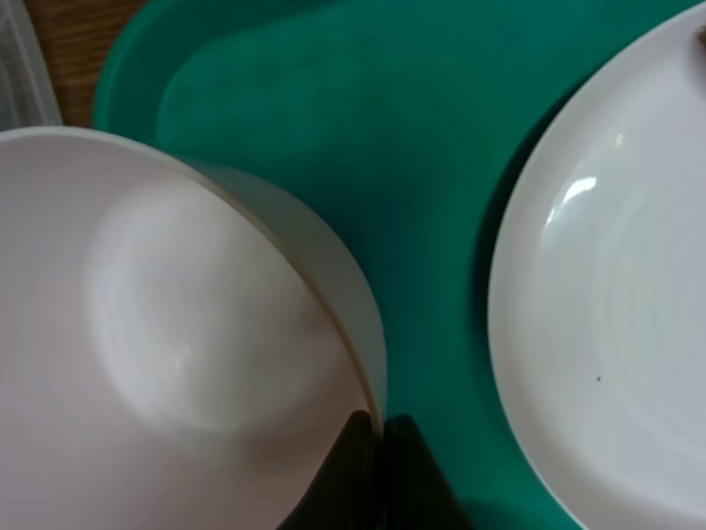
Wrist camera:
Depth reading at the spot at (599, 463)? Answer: 6.0 inches
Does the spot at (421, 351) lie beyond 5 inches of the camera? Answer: yes
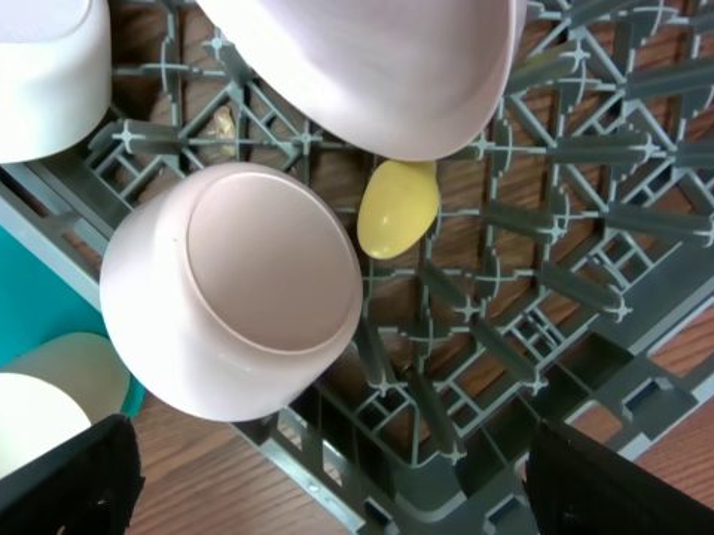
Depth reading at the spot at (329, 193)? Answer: 11.5 inches
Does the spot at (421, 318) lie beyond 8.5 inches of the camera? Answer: yes
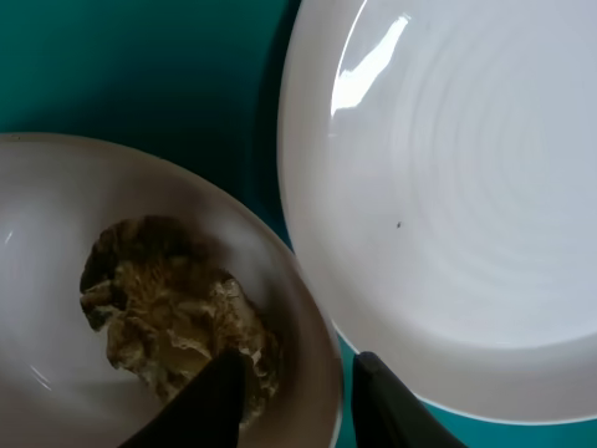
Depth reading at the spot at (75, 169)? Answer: 4.1 inches
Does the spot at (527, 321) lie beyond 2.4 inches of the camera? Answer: yes
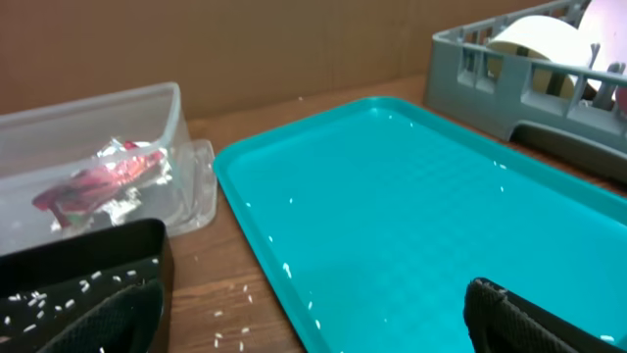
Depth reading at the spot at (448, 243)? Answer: 10.8 inches
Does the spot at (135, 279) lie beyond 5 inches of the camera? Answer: yes
